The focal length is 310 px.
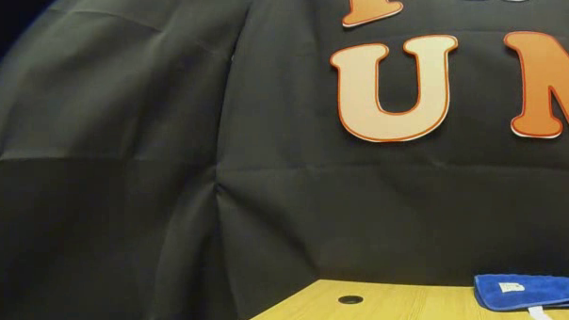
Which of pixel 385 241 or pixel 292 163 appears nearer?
pixel 385 241

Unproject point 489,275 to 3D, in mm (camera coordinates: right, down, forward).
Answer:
(447, 281, 505)

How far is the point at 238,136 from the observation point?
0.806m

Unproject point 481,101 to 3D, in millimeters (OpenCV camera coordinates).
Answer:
(408, -174, 555)

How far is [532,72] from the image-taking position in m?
0.485

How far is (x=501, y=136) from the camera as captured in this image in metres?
0.523

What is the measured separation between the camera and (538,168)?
1.534 ft

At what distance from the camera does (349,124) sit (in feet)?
2.311

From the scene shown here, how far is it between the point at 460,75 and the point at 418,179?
0.298 metres

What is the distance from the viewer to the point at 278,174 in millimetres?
756

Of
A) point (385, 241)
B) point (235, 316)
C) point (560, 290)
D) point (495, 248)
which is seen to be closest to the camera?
point (560, 290)

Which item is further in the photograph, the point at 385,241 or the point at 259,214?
the point at 259,214

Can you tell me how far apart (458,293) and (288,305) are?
1.237 feet

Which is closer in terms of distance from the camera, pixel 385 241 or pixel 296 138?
pixel 385 241

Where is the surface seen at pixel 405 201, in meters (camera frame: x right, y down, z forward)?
(0.269, 0.103, 0.626)

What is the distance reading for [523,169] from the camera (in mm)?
487

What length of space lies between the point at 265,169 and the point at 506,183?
56.9cm

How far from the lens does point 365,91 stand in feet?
2.289

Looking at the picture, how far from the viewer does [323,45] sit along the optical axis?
2.519ft

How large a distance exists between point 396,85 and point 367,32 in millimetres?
199

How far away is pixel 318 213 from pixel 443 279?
350 mm

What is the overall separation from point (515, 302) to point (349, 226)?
0.422 m

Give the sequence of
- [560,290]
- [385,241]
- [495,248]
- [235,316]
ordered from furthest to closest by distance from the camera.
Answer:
[235,316], [385,241], [495,248], [560,290]
